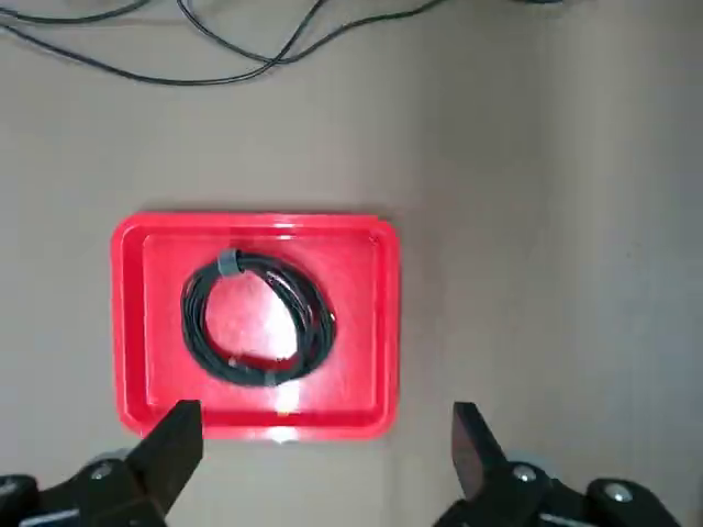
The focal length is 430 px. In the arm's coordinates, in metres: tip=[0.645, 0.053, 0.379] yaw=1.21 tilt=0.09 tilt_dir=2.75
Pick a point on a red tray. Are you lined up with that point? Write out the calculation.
Red tray: at (136, 329)
Going straight down, the gripper lands at: (351, 299)
Gap right in the picture: about -0.263 m
Gap up in the picture: about -0.035 m
Picture right, in the arm's axes = (cos(yaw), sin(yaw)) = (cos(1.21), sin(1.21)) = (0.353, 0.936)
Picture up, in the arm's axes = (-sin(yaw), cos(yaw)) = (-0.936, 0.353)
Move = gap right * picture right + gap up * picture up = -0.263 * (0.353, 0.936) + (-0.035) * (-0.936, 0.353) = (-0.060, -0.259) m
Target = tip + move = (0.645, 0.053) + (-0.060, -0.259) = (0.585, -0.206) m
Distance to move = sqrt((-0.060)^2 + (-0.259)^2) = 0.266 m
Lined up (within 0.02 m)? 0.266 >= 0.02, so no
